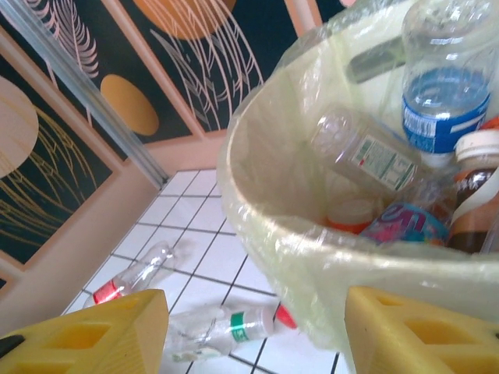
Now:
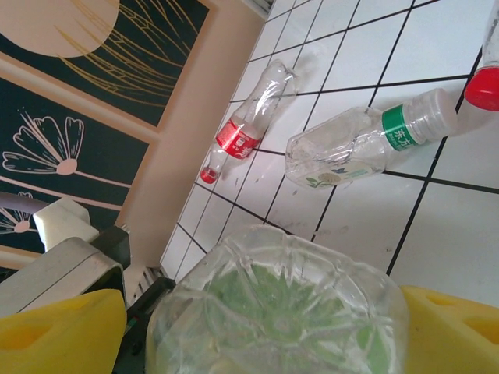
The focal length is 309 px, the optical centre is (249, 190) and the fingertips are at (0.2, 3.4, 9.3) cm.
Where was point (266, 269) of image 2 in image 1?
out of view
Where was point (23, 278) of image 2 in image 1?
out of view
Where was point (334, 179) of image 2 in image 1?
[193, 358]
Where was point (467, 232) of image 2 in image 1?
out of view
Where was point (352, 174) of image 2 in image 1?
[206, 355]
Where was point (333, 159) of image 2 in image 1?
[194, 340]
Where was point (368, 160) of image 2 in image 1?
[219, 347]
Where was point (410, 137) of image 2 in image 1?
[245, 335]
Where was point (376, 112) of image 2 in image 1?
[227, 310]
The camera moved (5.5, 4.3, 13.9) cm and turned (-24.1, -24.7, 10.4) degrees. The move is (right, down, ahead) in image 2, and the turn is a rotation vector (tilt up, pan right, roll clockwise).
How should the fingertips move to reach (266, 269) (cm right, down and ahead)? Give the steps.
Same point in image 1: out of view, so can't triangulate
Depth by eye ≈ 10.5 cm
Right of the camera = (x - centre x) · depth / focal length = (266 - 249) · 10.5 / 309 = 0.6 cm
Down from the camera = (y - centre y) · depth / focal length = (269 - 190) · 10.5 / 309 = 2.7 cm
Offset = (right, down, depth) - fingertips = (0.6, 2.7, 10.5) - (0.2, 3.4, 9.3) = (0.4, -0.7, 1.2) cm
Is that point where the fingertips would close? maybe
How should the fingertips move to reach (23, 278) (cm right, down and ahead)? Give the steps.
Same point in image 1: out of view, so can't triangulate
Depth by eye ≈ 10.2 cm
Right of the camera ≈ -7.6 cm
Down from the camera ≈ 3.0 cm
Offset = (right, down, depth) - fingertips = (-7.6, 3.0, 10.2) - (0.2, 3.4, 9.3) = (-7.8, -0.4, 0.9) cm
Is that point where the fingertips would close? no
